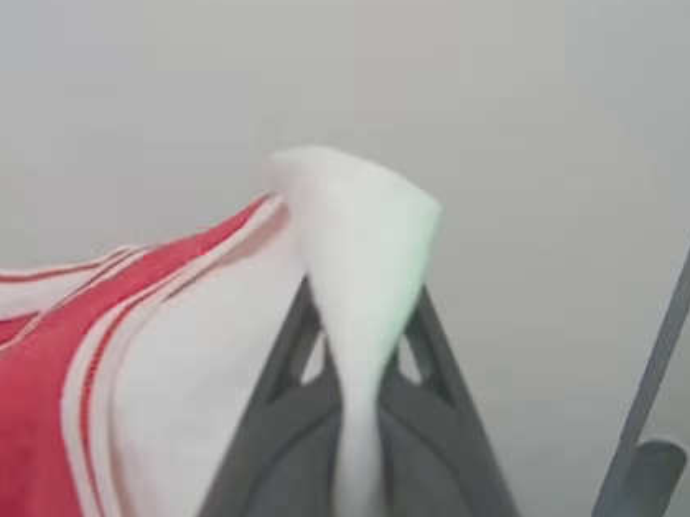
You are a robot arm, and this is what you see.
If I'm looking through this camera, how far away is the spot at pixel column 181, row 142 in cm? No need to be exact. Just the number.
52
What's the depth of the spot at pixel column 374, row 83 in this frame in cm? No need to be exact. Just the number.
47
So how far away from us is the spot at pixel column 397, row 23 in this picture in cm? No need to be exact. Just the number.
44
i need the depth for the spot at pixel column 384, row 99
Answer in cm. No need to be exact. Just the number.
48
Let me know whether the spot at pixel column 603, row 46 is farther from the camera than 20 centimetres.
yes
